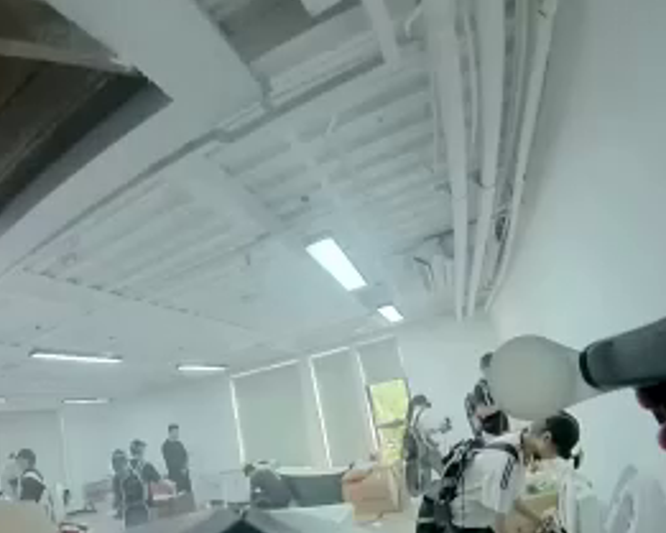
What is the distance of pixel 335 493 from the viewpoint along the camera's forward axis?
4663mm

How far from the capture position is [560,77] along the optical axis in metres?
1.48

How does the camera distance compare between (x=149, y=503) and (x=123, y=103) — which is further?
(x=149, y=503)

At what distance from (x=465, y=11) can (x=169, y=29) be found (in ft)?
2.89

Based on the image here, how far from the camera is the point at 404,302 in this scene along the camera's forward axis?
14.987 ft

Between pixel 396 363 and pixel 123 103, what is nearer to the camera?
pixel 123 103

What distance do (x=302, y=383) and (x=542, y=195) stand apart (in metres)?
3.90

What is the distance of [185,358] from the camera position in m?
4.28

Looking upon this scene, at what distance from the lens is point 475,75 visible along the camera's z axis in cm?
138.0

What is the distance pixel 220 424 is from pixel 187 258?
301.0cm

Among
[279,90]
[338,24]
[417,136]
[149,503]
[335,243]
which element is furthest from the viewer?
[149,503]

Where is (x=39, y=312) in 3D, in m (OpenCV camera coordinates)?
(-2.554, 0.349, 2.725)

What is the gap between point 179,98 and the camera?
1.19 m

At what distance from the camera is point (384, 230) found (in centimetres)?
314.2

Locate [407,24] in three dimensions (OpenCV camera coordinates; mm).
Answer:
(320, -946, 1449)

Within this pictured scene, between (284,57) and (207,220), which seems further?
(207,220)

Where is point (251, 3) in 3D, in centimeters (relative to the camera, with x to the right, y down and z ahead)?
(-23.6, -91.7, 120.7)

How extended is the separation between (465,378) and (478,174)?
3.41 m

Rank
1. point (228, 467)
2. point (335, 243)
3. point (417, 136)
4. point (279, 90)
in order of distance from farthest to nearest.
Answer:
point (228, 467) > point (335, 243) > point (417, 136) > point (279, 90)

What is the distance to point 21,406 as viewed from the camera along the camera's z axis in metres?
3.60

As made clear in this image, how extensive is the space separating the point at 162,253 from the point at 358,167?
4.792 feet

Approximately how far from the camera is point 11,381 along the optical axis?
3.29 meters

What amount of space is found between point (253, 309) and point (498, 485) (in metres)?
2.99
